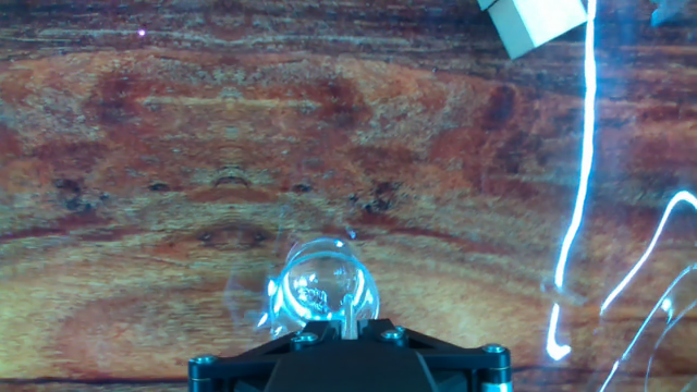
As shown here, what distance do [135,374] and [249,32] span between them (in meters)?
0.39

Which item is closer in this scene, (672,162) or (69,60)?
(69,60)

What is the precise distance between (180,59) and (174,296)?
25.1 centimetres

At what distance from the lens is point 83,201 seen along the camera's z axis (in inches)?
20.32

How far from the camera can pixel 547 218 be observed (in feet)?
1.81

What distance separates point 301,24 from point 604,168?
1.212 ft

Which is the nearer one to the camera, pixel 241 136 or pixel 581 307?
pixel 241 136

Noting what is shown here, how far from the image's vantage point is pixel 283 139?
525mm

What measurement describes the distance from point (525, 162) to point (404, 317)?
218 millimetres

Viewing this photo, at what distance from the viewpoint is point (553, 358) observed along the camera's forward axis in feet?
1.86

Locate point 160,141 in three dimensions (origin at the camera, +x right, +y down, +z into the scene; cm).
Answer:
(-20.1, -6.5, 51.6)

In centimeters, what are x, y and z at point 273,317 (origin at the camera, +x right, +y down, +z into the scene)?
(-8.5, 12.3, 52.9)

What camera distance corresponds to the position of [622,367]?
1.880 feet

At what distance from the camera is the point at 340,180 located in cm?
53.3

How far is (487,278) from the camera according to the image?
0.55m

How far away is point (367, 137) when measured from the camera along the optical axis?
53.2 centimetres

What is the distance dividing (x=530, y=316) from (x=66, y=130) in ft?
1.77

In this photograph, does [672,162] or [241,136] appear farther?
[672,162]

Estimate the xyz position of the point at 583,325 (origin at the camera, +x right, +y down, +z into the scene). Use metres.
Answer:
(0.264, 0.140, 0.566)

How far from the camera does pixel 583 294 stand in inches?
22.16

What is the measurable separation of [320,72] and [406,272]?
237 millimetres
